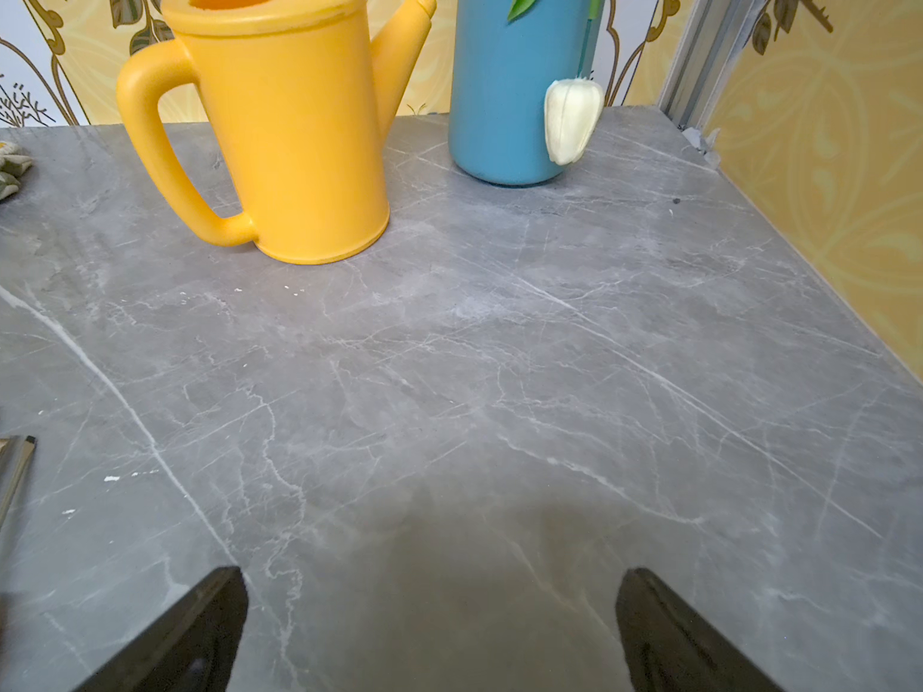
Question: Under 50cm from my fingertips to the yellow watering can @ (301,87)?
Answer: yes

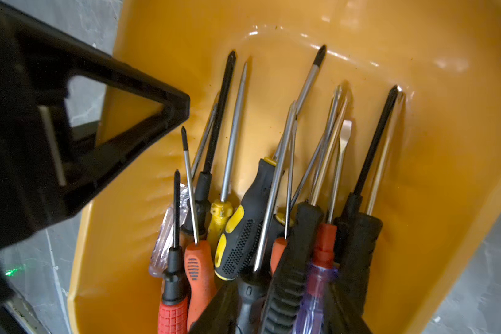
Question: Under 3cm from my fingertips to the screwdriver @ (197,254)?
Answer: no

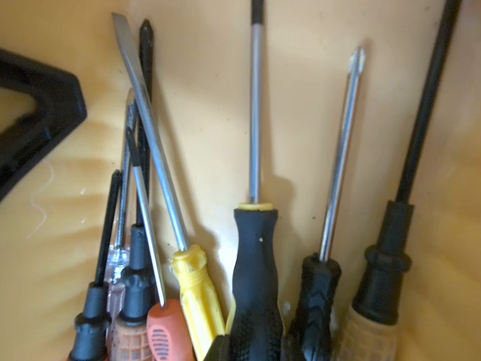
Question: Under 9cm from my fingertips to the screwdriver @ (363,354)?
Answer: yes

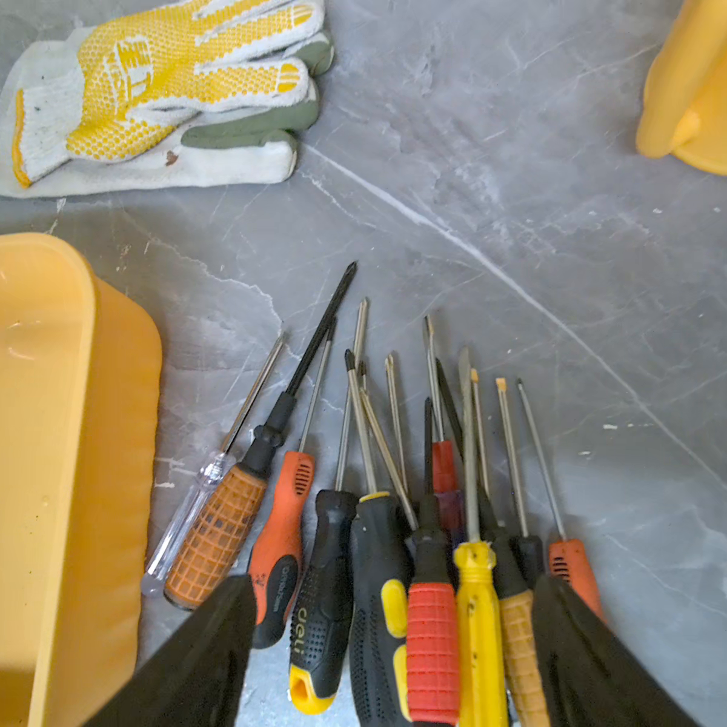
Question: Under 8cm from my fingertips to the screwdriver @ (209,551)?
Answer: no

